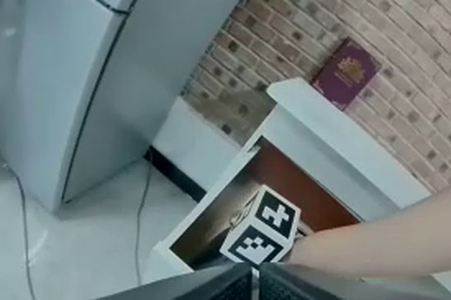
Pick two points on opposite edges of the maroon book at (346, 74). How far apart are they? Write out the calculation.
Real span ≈ 15.2 cm
Endpoints: (329, 60), (362, 88)
Span in the image = √((362 - 329)² + (88 - 60)²) = 43 px
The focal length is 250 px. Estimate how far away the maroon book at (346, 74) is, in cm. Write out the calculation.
Distance = focal length · real span / span in the image = 250 · 15.2 / 43 = 88.4 cm
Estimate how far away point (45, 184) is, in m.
0.61
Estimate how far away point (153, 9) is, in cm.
49.0
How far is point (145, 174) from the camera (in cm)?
105.6
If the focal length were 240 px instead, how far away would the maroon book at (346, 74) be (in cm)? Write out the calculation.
Distance = focal length · real span / span in the image = 240 · 15.2 / 43 = 84.8 cm
